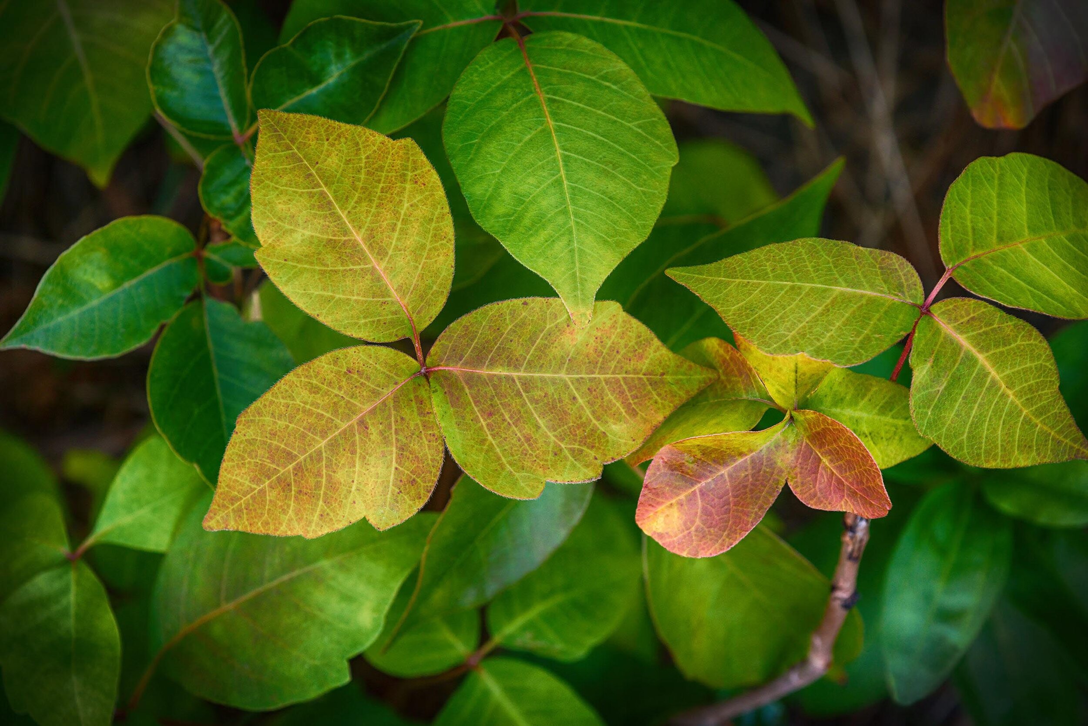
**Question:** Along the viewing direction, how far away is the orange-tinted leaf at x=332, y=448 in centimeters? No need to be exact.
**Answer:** 24cm

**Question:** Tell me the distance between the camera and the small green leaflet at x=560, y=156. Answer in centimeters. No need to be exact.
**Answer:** 26cm

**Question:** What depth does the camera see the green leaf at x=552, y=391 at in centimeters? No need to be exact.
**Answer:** 25cm

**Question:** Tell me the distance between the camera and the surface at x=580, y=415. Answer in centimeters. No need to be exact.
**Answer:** 25cm

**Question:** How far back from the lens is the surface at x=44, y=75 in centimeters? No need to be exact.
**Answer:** 35cm

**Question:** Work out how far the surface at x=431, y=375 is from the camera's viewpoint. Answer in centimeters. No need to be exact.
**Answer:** 25cm

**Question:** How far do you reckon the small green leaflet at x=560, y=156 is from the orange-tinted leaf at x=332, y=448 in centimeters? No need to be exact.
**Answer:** 10cm

